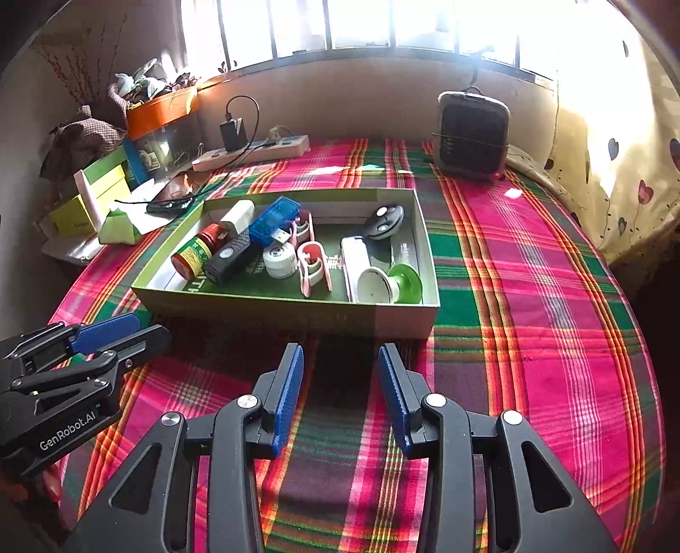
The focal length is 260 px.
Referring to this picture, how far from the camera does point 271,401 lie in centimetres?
7.8

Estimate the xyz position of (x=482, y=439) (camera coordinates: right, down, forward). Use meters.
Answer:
(0.045, 0.048, 0.062)

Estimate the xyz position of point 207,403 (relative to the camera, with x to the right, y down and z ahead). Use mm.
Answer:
(-86, 78, 144)

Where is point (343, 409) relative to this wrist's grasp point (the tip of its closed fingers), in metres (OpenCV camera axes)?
(0.002, 0.035, 0.011)

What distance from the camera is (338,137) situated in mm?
539

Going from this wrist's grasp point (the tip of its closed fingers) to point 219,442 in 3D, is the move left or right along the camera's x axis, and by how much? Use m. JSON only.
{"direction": "left", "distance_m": 0.034}

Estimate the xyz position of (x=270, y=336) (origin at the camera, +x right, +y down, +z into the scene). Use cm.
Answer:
(-4.8, 3.6, 17.9)

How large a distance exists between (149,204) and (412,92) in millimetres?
548

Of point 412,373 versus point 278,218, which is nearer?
point 412,373

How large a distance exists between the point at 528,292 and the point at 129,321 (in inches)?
12.54

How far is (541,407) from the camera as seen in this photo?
4.63 inches

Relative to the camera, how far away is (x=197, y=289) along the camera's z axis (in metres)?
0.21

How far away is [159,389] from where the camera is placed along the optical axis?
0.491 feet

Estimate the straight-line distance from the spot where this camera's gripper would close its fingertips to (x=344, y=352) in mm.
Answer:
38

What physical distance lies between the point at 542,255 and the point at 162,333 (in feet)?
1.12

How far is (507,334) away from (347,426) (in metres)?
0.13

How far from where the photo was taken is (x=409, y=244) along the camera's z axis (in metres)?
0.23

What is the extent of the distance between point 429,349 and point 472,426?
96 mm

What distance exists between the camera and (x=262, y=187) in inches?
13.83

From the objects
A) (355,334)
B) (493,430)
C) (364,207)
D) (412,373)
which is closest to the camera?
(493,430)

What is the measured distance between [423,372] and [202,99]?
80.6 centimetres

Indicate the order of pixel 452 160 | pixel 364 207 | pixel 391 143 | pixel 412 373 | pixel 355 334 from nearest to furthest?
pixel 412 373
pixel 355 334
pixel 364 207
pixel 452 160
pixel 391 143

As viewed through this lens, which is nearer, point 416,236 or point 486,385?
point 486,385

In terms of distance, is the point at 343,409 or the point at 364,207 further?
the point at 364,207

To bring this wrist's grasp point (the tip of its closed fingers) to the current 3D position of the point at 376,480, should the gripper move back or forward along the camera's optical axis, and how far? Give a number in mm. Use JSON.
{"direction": "back", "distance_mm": 21}

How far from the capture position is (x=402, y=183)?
33.4cm

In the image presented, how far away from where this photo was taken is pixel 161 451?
0.170ft
